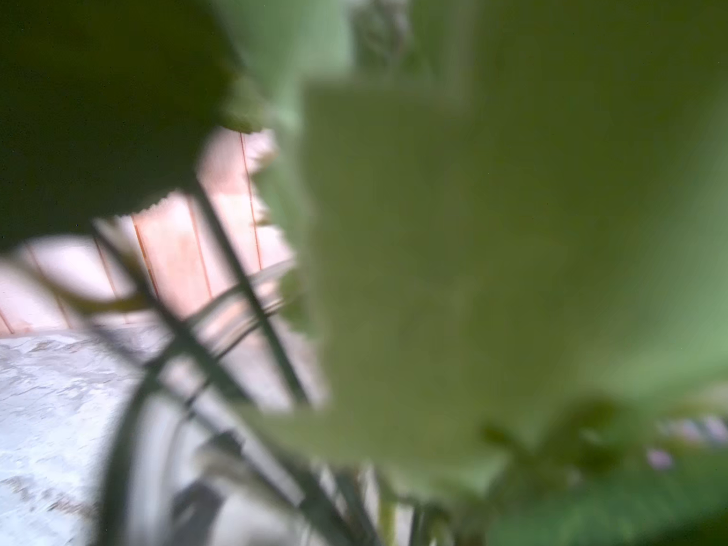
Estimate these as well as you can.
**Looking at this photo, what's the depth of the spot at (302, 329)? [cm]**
Around 6.4 cm

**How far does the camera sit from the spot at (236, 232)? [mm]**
Around 422 mm

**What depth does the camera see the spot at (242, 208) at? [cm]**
Around 41.0 cm

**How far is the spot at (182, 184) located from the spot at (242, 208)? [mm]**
Around 371 mm

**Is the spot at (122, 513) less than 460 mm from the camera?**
Yes

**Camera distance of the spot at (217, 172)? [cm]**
Around 38.9 cm

